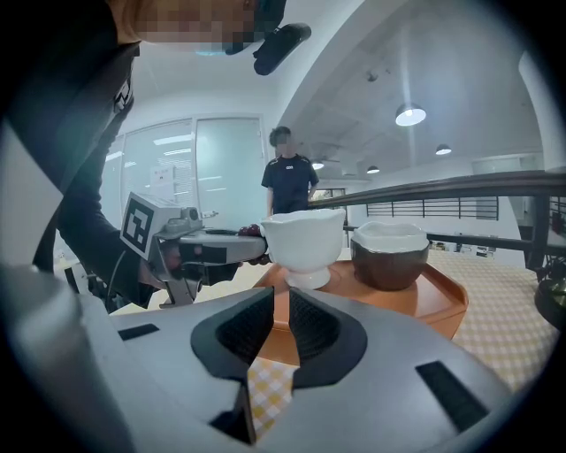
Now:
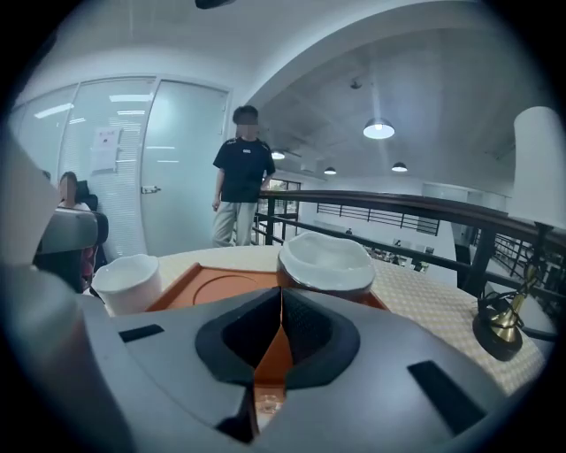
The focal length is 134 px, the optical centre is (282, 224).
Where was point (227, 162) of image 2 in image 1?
[274, 181]
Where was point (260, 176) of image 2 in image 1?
[305, 188]
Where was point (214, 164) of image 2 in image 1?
[262, 184]
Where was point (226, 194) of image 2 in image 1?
[277, 210]
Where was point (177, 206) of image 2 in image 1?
[234, 226]
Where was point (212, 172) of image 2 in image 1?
[262, 192]
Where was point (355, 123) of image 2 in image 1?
[385, 114]
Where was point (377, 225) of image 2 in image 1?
[434, 219]
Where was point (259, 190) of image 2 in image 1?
[307, 202]
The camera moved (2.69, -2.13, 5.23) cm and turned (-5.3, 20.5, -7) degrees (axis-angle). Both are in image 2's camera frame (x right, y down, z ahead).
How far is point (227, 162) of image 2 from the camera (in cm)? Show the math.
In image 1: (274, 181)
Lens distortion: small
Corrected for the turn = (274, 181) rotated by (5.3, -20.5, 7) degrees = (228, 158)
Disparity in y = 158 − 162 = -4 px, too small to triangulate
Depth by eye ≈ 113.2 cm
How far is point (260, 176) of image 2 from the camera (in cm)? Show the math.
In image 1: (305, 188)
Lens distortion: small
Corrected for the turn = (305, 188) rotated by (5.3, -20.5, 7) degrees = (262, 175)
Disparity in x = 262 − 260 = 2 px, too small to triangulate
Depth by eye ≈ 127.1 cm
